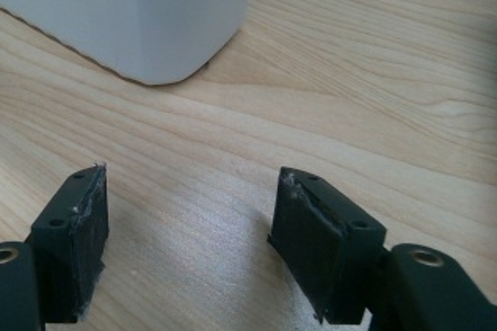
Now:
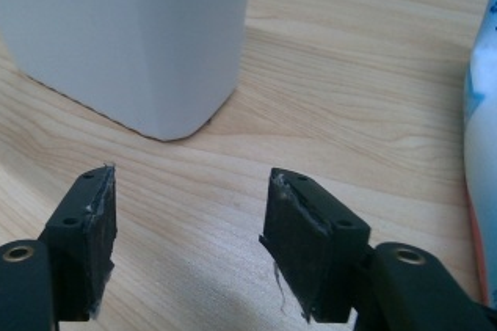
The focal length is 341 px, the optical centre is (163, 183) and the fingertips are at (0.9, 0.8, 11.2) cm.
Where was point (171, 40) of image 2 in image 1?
out of view
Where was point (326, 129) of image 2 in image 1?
[351, 86]
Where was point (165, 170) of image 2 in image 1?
[148, 123]
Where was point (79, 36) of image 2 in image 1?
out of view
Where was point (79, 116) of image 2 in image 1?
[38, 48]
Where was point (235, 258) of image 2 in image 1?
[237, 241]
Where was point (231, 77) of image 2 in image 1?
[235, 17]
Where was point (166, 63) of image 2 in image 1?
out of view
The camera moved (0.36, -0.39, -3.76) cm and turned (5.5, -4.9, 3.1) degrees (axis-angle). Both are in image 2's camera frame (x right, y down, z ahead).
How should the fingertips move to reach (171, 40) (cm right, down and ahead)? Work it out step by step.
Same point in image 1: out of view, so can't triangulate
Estimated depth ≈ 12.7 cm
Right of the camera = (x − centre x) × depth / focal length = (171 − 163) × 12.7 / 341 = 0.3 cm
Down from the camera = (y − centre y) × depth / focal length = (40 − 183) × 12.7 / 341 = -5.3 cm
From the fingertips = (right, down, depth) − fingertips = (0.3, -5.3, 12.7) − (0.9, 0.8, 11.2) = (-0.6, -6.1, 1.5) cm
Between the fingers? no
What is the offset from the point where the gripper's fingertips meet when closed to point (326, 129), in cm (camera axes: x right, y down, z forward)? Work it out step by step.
Same point in image 1: (351, 86)
Lens distortion: small
Without the rotation = (351, 86) rotated by (-5.5, 4.9, -3.1) degrees = (381, 106)
Disparity in x = 381 − 326 = 55 px
Pixels from centre = 381 − 163 = 218 px
Depth = (focal length × move right − pixels from centre × move ahead) / disparity = (341 × 0.36 − 218 × (-3.76)) / 55 = (122.76 − (-819.68)) / 55 = 942.44 / 55 = 17.1 cm
Right of the camera = (x − centre x) × depth / focal length = (326 − 163) × 17.1 / 341 = 8.2 cm
Down from the camera = (y − centre y) × depth / focal length = (129 − 183) × 17.1 / 341 = -2.7 cm
From the fingertips = (right, down, depth) − fingertips = (8.2, -2.7, 17.1) − (0.9, 0.8, 11.2) = (7.3, -3.5, 5.9) cm
Between the fingers? no
